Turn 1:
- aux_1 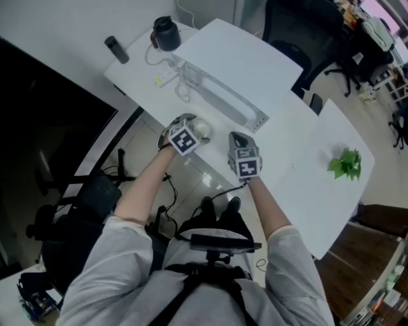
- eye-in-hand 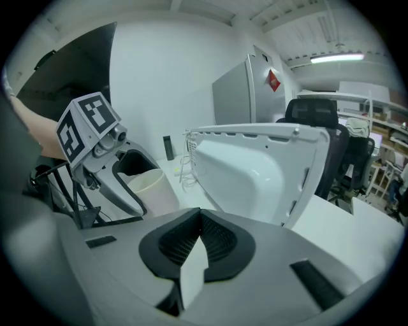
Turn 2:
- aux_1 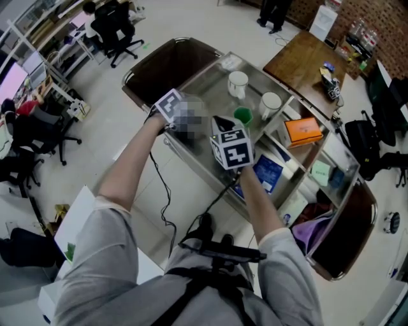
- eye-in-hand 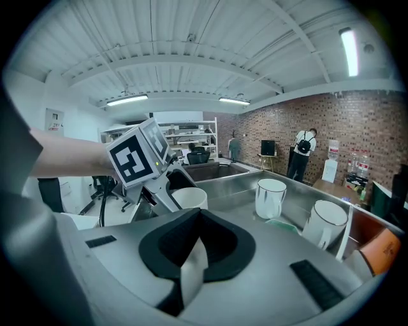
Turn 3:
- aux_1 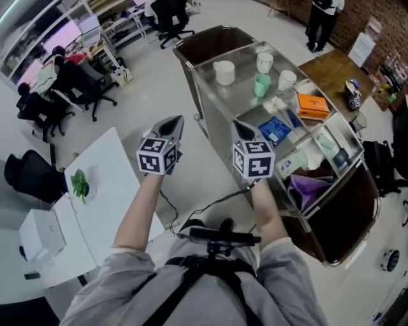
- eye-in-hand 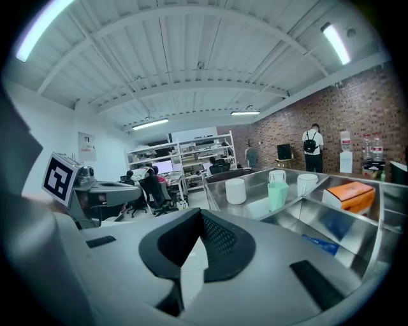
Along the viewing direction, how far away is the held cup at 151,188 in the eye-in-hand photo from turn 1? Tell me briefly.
Around 13.1 centimeters.

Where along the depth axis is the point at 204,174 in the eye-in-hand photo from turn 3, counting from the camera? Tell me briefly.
Approximately 281.2 centimeters.

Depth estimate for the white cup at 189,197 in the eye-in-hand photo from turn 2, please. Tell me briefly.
Close to 22.0 centimeters.

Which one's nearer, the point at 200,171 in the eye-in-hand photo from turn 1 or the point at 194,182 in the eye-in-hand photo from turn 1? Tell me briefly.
The closer one is the point at 200,171 in the eye-in-hand photo from turn 1.

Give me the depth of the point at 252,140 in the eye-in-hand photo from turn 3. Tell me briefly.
441.8 centimeters.

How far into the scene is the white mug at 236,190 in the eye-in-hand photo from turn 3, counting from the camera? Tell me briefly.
Looks like 36.6 centimeters.

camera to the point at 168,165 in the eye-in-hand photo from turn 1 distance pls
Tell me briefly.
I'd estimate 75.1 centimeters.

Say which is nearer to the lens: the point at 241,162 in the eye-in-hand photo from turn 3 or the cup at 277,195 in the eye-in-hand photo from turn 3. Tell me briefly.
The cup at 277,195 in the eye-in-hand photo from turn 3 is closest.

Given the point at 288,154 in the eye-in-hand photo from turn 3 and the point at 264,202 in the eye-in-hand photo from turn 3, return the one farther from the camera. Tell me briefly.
I think the point at 288,154 in the eye-in-hand photo from turn 3.

